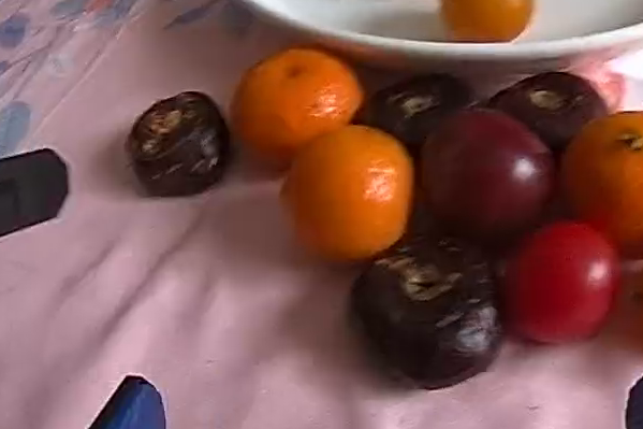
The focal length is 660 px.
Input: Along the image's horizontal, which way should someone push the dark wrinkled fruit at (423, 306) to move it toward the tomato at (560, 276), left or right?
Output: Right.
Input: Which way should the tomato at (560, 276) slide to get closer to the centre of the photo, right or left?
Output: Left.
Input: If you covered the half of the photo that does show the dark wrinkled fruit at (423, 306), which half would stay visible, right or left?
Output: Left.
